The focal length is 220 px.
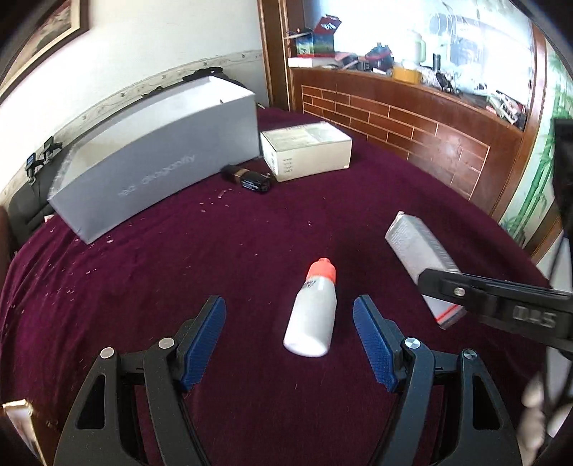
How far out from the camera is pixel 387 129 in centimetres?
70.9

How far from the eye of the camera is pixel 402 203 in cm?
22.1

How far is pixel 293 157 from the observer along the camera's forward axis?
0.240 meters

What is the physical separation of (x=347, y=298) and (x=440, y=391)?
103mm

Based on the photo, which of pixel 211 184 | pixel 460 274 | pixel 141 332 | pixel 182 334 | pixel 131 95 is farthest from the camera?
pixel 131 95

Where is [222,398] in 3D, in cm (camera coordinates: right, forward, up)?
(-4.2, 11.1, -10.0)

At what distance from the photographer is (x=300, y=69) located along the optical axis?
89.3cm

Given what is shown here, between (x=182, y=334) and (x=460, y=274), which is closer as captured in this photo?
(x=182, y=334)

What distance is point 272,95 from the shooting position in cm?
124.4

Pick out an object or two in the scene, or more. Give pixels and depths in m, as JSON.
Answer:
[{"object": "orange cap", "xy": [322, 270], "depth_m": 0.148}, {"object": "long grey shoebox", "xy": [154, 157], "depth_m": 0.203}, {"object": "white box", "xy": [306, 148], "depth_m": 0.238}, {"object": "maroon cloth", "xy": [179, 272], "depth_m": 0.179}, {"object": "brick-patterned wooden cabinet", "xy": [412, 125], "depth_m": 0.618}]

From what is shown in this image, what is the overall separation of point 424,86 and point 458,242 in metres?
0.679

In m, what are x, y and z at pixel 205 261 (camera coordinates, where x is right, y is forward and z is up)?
(-0.073, 0.186, -0.017)

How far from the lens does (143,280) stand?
176 mm

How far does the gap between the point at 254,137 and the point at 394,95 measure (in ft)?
2.182

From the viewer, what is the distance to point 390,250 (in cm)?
18.1

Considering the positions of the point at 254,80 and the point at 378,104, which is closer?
the point at 378,104

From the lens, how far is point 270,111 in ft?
1.516

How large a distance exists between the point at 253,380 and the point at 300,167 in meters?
0.225
